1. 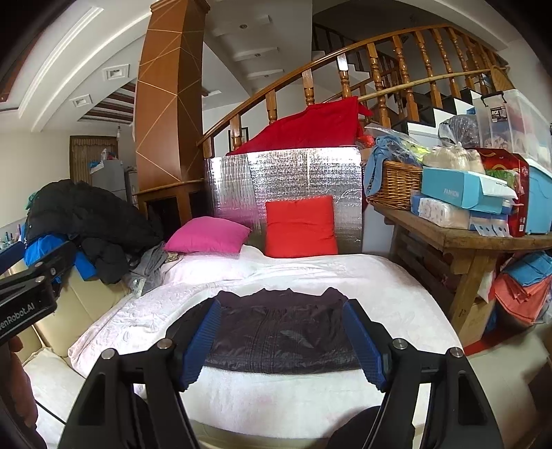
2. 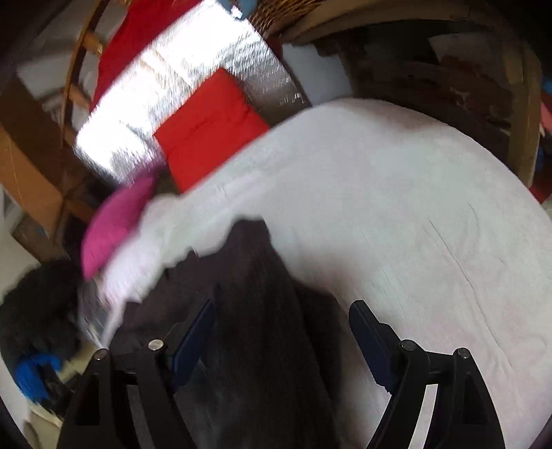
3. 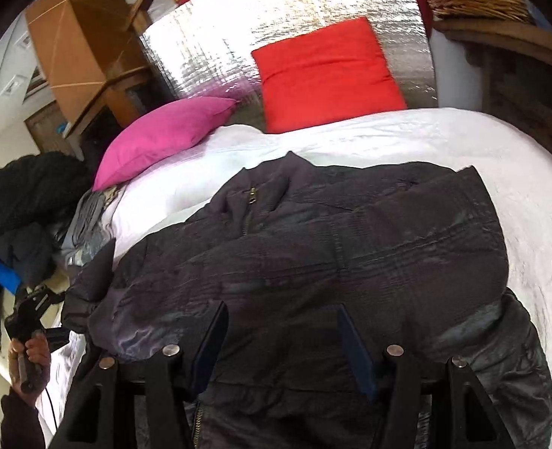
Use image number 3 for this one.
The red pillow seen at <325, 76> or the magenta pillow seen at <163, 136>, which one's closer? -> The magenta pillow
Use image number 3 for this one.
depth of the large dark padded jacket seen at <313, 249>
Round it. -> Approx. 20 cm
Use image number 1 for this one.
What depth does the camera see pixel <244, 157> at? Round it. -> Approx. 122 cm
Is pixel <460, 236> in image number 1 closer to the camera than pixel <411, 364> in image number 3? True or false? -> False
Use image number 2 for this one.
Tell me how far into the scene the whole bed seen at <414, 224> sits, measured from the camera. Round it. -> Approx. 18 cm
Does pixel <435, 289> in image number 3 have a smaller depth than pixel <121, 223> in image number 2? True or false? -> True
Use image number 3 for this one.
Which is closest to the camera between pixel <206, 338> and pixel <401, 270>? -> Pixel <206, 338>
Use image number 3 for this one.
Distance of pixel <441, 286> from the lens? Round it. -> Approx. 12 cm
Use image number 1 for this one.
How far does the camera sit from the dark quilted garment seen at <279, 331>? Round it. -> Approx. 46 cm
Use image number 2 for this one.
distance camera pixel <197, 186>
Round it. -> Approx. 60 cm
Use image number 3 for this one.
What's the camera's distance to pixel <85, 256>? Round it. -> Approx. 48 cm
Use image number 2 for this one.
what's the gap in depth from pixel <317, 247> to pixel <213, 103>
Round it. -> Approx. 38 cm
